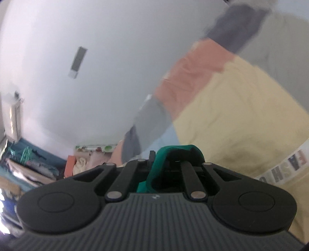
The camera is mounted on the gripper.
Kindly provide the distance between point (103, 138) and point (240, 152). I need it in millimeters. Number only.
1940

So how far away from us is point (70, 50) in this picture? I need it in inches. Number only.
45.9

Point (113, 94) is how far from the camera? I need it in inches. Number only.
61.1

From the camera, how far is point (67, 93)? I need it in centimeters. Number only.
143.3

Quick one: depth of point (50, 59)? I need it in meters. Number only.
1.154

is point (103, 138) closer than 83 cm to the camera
Nope

